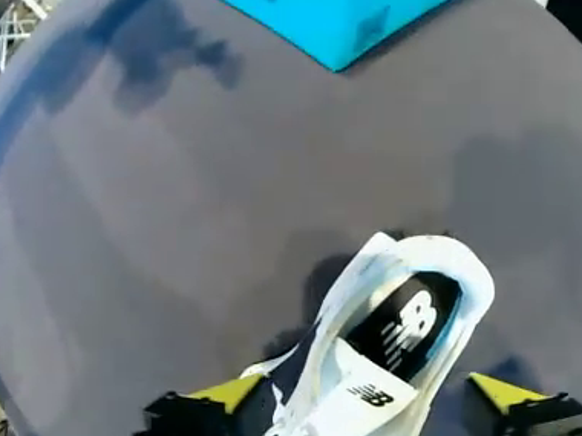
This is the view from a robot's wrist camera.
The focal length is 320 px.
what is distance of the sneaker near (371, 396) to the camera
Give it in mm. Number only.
147
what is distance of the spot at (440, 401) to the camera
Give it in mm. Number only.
223
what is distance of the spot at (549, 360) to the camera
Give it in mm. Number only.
214
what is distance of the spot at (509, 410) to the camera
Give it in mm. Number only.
61
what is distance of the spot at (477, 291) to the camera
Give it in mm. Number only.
133
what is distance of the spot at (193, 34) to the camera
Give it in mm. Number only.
313
